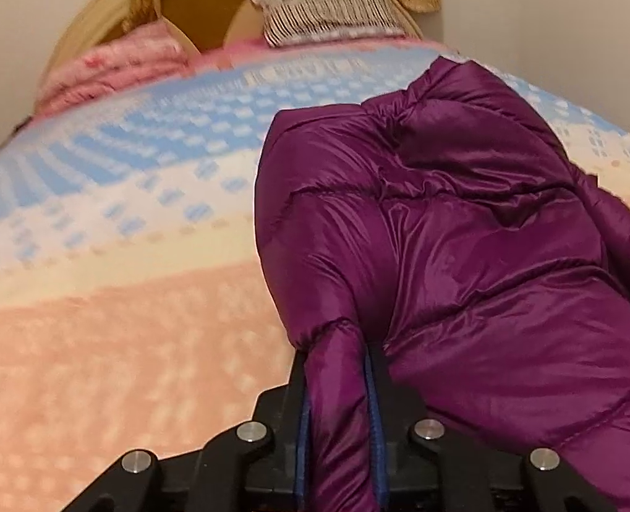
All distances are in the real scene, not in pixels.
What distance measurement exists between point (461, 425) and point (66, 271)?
363mm

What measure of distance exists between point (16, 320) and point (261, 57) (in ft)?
3.683

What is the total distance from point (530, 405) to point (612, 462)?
0.113 feet

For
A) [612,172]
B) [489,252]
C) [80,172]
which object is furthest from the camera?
[80,172]

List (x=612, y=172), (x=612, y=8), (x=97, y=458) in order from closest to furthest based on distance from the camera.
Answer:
(x=97, y=458) < (x=612, y=172) < (x=612, y=8)

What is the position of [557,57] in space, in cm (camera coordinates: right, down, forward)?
(114.3, -95.6, 136.4)

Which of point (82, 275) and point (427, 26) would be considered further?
point (427, 26)

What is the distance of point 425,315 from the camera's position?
0.403 ft

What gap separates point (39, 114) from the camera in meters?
1.128

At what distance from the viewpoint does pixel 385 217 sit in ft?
0.464

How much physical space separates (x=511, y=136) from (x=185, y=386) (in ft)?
0.734

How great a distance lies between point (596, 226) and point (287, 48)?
53.48 inches

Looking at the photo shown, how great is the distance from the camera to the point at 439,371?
112 millimetres

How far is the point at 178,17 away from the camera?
1.370 m

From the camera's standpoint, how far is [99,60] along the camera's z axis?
105.0 cm

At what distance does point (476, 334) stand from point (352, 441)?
2.20 inches

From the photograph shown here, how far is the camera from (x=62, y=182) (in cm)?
49.6

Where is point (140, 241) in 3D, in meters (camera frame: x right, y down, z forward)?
(-0.168, -0.014, 0.340)

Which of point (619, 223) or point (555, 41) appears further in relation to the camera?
point (555, 41)

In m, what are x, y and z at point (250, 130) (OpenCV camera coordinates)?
(-0.097, -0.186, 0.538)

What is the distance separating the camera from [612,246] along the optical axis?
14.2 cm

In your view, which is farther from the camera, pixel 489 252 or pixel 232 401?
pixel 232 401

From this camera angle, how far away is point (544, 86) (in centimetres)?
152.7
